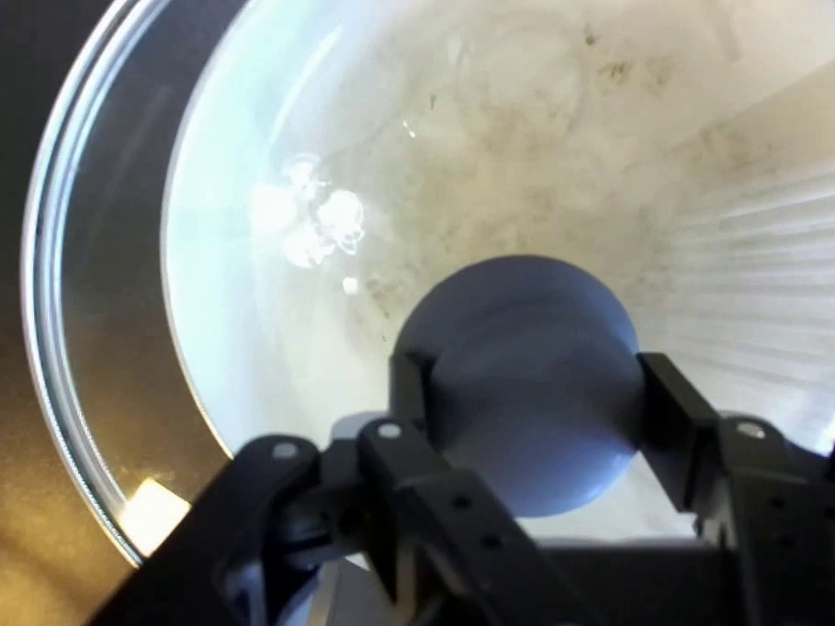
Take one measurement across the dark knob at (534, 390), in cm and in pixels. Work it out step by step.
Physical span ~ 6.1 cm
Edge pixels: (483, 261), (580, 505)
Apparent span = sqrt((580 - 483)**2 + (505 - 261)**2) = 263 px
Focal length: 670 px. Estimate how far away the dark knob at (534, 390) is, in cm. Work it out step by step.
Distance from the camera = focal length * physical span / apparent span = 670 * 6.1 / 263 = 15.5 cm
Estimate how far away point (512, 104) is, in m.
0.26
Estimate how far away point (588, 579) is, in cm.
9.0
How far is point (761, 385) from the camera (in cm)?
28.3
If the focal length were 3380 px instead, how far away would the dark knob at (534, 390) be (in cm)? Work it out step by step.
Distance from the camera = focal length * physical span / apparent span = 3380 * 6.1 / 263 = 78.4 cm
